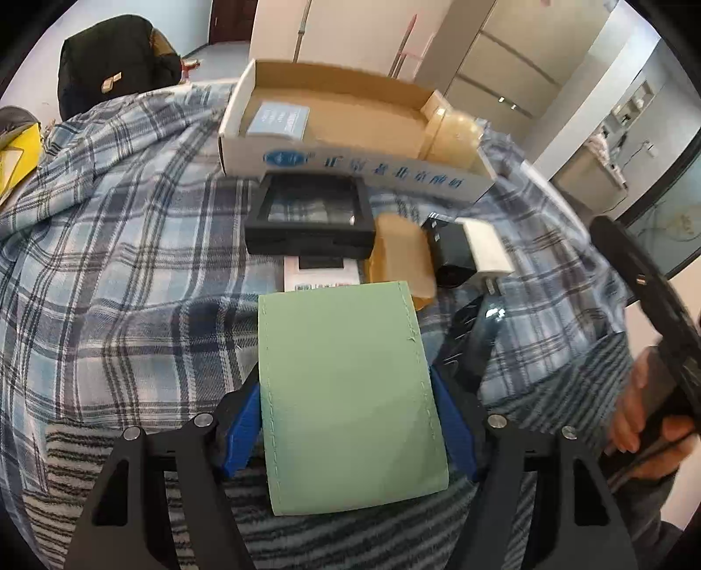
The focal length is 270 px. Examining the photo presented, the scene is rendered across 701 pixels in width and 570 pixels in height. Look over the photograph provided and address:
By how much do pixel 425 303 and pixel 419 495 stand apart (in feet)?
0.344

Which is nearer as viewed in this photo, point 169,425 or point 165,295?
point 169,425

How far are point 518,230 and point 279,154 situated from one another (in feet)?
0.844

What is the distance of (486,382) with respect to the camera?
0.159 meters

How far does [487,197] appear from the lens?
260 millimetres

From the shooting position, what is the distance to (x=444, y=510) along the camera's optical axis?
87 millimetres

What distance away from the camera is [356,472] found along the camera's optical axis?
3.25 inches

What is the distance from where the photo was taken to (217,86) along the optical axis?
23.2 cm

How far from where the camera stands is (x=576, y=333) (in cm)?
21.3

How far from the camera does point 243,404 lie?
0.083 m

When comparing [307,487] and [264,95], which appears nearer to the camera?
[307,487]

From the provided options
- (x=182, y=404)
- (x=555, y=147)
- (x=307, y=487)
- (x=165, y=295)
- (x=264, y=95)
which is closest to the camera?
(x=307, y=487)

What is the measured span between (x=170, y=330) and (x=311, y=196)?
0.126 m

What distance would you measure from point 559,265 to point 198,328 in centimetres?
34.3

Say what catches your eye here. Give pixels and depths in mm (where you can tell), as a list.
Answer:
- pale green flat case (351,386): 100 mm
- amber block (402,249): 157 mm
- white cardboard box (363,170): 190 mm
- black frame case (307,219)

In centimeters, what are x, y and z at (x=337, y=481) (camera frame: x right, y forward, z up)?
(-0.5, 8.1, -6.7)

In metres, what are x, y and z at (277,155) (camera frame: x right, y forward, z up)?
(-0.050, 0.165, 0.098)

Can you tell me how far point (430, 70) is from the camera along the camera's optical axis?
966mm
